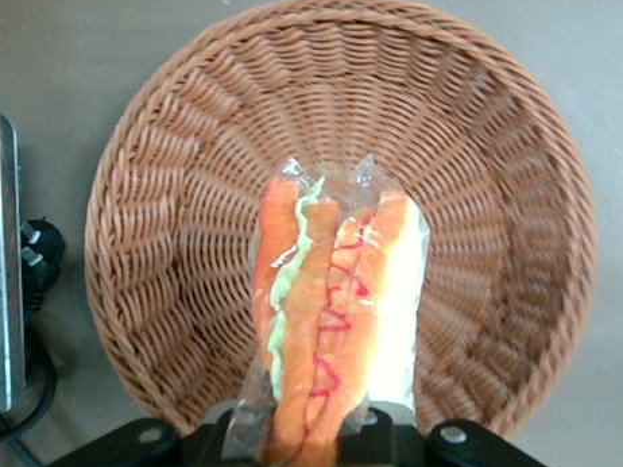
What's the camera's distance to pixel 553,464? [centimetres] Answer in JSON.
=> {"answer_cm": 36.8}
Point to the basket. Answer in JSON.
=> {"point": [490, 122]}
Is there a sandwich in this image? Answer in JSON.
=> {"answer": true}
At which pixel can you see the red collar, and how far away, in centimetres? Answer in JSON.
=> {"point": null, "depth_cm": null}
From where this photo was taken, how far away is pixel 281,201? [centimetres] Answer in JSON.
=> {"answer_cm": 18.0}
